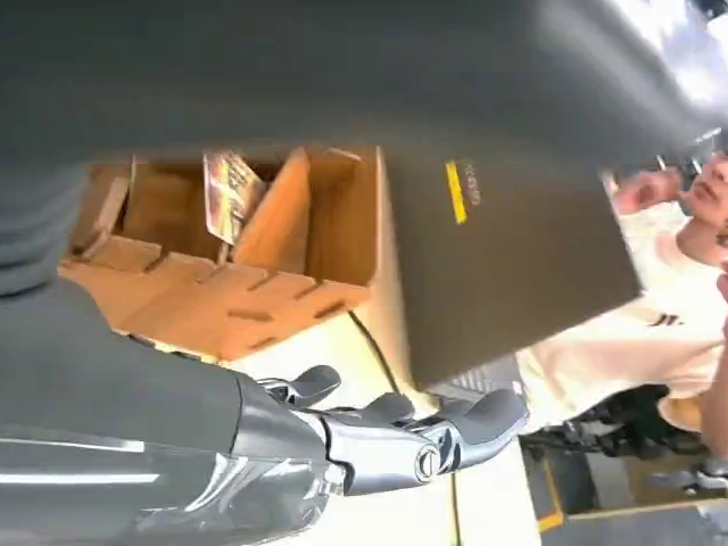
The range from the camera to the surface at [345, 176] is 33.9 cm.
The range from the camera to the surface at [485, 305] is 43.5 cm.
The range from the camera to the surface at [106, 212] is 24.0 cm.
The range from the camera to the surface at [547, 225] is 39.2 cm.
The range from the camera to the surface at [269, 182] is 31.3 cm.
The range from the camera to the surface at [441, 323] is 47.9 cm.
